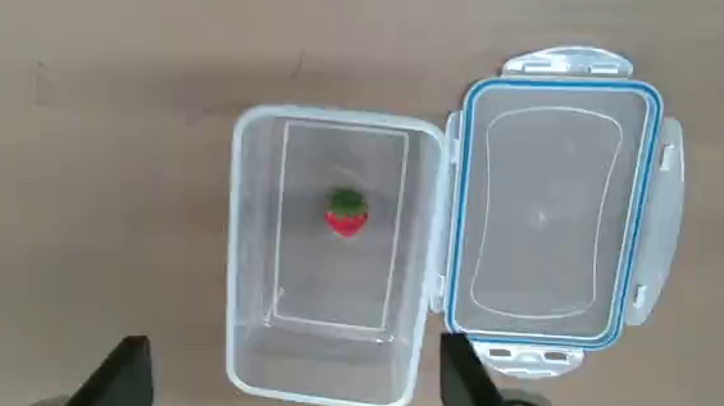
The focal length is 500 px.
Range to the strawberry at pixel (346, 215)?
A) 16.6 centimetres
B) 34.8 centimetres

B

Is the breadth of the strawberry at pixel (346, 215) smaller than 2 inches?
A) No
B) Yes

B

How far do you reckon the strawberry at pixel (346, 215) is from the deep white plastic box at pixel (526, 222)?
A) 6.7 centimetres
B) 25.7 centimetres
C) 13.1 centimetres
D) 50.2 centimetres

C

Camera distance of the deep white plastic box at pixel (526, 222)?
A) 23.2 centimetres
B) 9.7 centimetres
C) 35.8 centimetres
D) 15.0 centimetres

C

